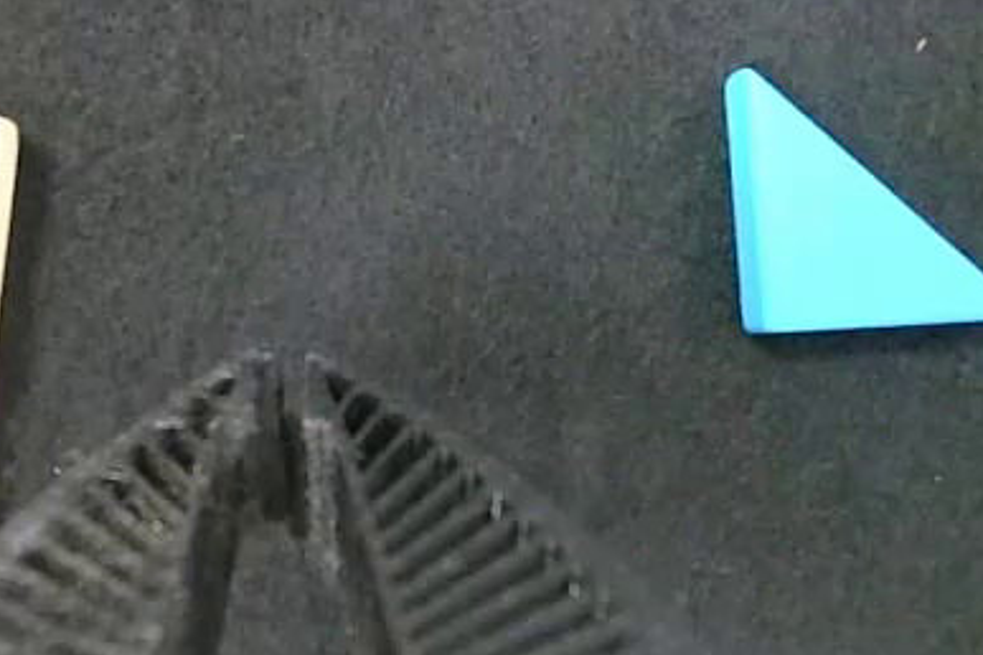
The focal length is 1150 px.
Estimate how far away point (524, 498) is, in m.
0.103
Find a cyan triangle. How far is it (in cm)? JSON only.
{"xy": [831, 244], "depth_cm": 14.7}
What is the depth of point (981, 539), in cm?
15.6
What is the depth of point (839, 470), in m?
0.155
